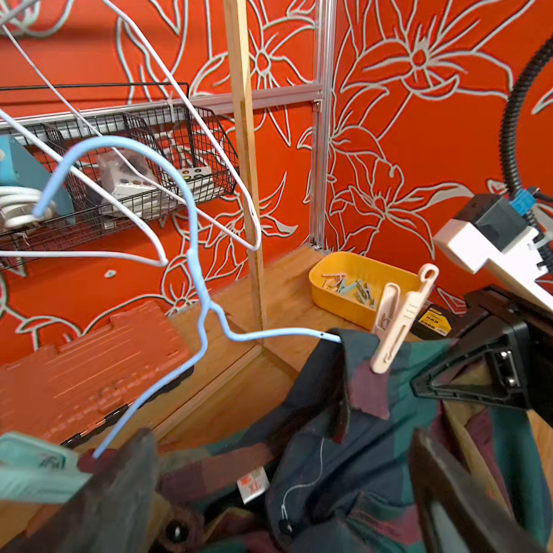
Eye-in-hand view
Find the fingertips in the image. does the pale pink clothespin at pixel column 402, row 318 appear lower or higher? Higher.
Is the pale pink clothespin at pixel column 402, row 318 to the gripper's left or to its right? Right.
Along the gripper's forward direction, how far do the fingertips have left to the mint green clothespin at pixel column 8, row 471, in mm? Roughly 26 mm.
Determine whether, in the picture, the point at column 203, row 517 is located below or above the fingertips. Below.
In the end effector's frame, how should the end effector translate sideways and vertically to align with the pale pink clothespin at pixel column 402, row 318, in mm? Right 78 mm; down 34 mm.
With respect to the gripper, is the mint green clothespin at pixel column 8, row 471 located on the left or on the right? Left.
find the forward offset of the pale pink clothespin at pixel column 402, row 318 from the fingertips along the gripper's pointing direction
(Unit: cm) Roughly 10.8 cm.
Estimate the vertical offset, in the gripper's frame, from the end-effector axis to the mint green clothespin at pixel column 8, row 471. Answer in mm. Down 57 mm.
